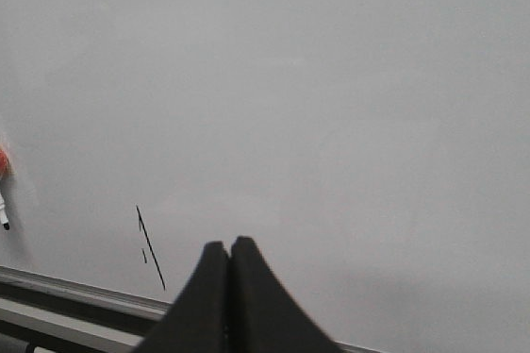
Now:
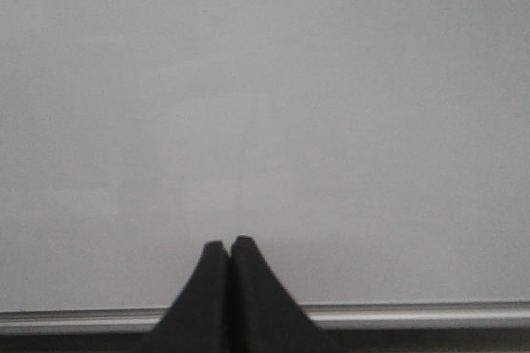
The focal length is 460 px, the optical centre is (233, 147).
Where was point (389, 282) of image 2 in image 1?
out of view
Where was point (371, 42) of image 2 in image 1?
out of view
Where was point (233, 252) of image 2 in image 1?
on the gripper
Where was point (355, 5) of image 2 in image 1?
out of view
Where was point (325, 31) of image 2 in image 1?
out of view
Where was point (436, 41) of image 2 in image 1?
out of view
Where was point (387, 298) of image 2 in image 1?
out of view
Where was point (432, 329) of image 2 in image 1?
out of view
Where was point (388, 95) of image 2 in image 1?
out of view
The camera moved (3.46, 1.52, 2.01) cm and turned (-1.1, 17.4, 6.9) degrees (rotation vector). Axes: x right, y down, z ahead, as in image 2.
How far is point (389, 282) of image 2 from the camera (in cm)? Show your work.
In image 1: out of view, so can't triangulate
Depth by eye ≈ 31.1 cm
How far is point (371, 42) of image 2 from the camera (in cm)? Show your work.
In image 1: out of view, so can't triangulate
Depth by eye ≈ 25.2 cm
